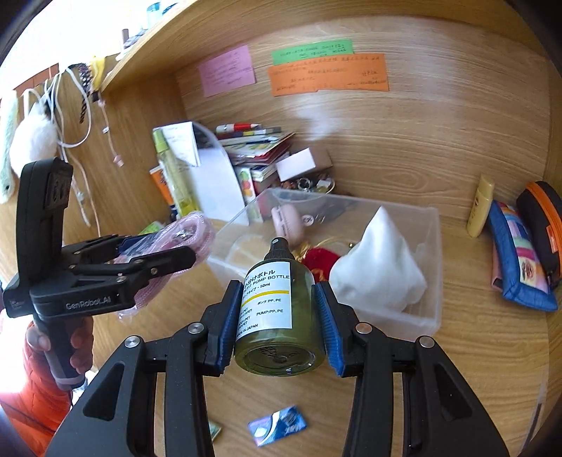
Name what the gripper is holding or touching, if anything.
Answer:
a greenish-brown bottle with a white label
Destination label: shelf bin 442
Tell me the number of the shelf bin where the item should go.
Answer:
The item should go in shelf bin 442.
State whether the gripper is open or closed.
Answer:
The gripper's jaws are parted, with a bottle between them, so it isn't fully closed.
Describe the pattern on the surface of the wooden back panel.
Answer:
It has a horizontal, wavy wood grain.
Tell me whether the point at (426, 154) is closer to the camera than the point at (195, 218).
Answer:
no
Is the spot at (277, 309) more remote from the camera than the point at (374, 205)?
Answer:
no
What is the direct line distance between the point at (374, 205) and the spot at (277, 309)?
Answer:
The point at (374, 205) and the spot at (277, 309) sit about 220 millimeters from each other.
